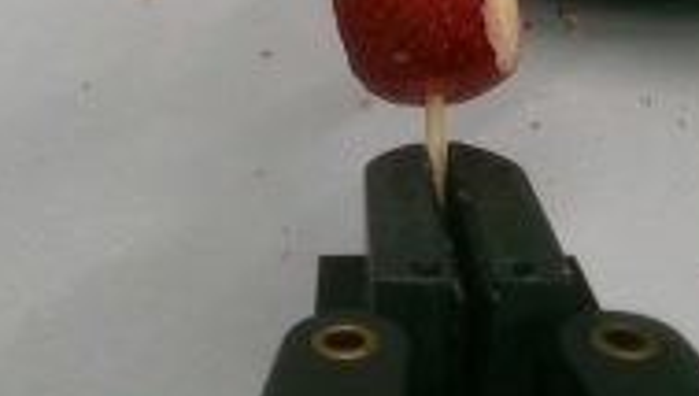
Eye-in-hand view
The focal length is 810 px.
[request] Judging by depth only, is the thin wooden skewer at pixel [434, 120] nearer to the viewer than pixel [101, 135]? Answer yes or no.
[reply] yes
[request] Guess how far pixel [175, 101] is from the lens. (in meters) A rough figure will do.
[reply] ~0.16 m
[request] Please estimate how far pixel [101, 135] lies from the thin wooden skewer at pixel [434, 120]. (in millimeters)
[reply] ~82 mm
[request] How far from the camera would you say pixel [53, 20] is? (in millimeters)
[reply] ~169 mm
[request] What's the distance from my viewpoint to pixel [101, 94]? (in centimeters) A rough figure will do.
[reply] ~16 cm
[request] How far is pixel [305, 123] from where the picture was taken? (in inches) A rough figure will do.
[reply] ~6 in
